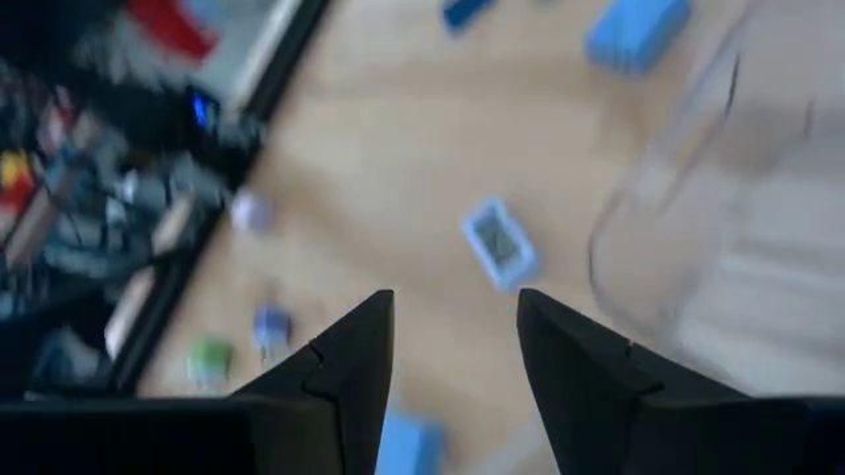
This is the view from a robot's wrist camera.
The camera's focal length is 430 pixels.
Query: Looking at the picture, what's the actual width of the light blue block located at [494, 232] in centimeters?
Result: 4
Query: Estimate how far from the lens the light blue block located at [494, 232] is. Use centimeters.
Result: 32
